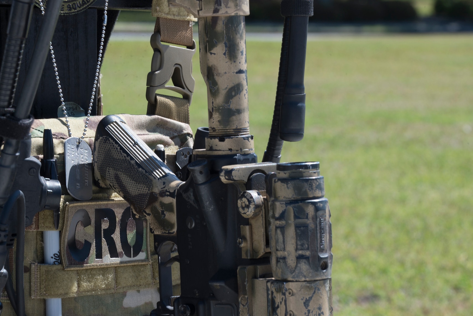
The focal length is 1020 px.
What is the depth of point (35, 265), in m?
0.688
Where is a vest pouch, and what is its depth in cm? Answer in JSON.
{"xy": [87, 243], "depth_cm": 70.1}
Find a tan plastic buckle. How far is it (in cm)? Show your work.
Position in the image: (170, 69)
Edge pixels: (160, 33), (172, 90)
Size in pixels = sqrt((172 - 160)**2 + (90 - 33)**2) = 58 px
True size ~ 4.5 cm
Depth = focal length * true size / size in pixels = 1020 * 4.5 / 58 = 79.1 cm
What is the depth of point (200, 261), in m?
0.629
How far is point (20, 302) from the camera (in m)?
0.675
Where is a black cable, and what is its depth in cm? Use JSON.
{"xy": [20, 271], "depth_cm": 66.4}
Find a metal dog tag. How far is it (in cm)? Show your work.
Position in the image: (78, 168)
Edge pixels: (74, 136), (82, 200)
Size in pixels = sqrt((82 - 74)**2 + (200 - 136)**2) = 64 px
True size ~ 4.4 cm
Depth = focal length * true size / size in pixels = 1020 * 4.4 / 64 = 70.1 cm
